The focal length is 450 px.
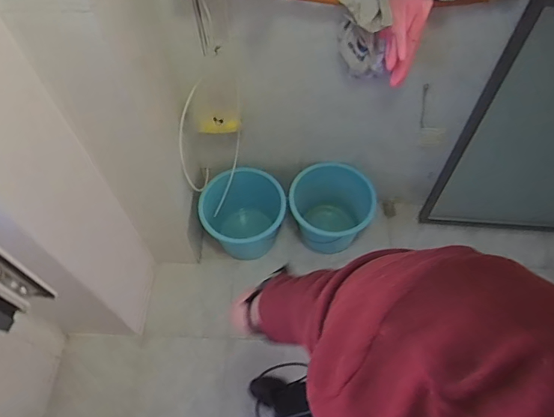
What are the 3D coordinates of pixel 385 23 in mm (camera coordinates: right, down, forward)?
(252, -430, 1046)

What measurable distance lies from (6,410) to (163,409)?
0.454 meters

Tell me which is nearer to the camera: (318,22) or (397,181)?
(318,22)

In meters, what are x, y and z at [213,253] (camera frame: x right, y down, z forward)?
(-0.237, 0.167, 1.679)

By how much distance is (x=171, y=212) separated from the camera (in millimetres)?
1550

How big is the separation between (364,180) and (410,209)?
32.7 cm

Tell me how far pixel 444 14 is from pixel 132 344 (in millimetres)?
1429

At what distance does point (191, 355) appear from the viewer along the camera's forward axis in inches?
62.56

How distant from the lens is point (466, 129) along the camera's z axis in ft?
4.835

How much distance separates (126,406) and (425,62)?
1433mm

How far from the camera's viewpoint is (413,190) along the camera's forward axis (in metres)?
1.730

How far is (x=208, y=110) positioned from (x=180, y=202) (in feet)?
1.169

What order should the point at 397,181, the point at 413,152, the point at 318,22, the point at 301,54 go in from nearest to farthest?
the point at 318,22, the point at 301,54, the point at 413,152, the point at 397,181

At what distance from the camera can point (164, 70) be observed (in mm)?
1254

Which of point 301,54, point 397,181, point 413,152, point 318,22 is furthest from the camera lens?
point 397,181

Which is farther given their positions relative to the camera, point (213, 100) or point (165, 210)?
point (165, 210)

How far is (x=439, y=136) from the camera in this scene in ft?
5.102

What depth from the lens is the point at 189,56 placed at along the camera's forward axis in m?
1.209

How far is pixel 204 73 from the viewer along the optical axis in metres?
1.240

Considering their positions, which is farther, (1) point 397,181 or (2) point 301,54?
(1) point 397,181

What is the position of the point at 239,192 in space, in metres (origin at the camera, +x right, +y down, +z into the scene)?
(-0.138, -0.060, 1.668)

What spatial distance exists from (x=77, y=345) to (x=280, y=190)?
0.871 meters

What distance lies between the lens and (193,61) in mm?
1219
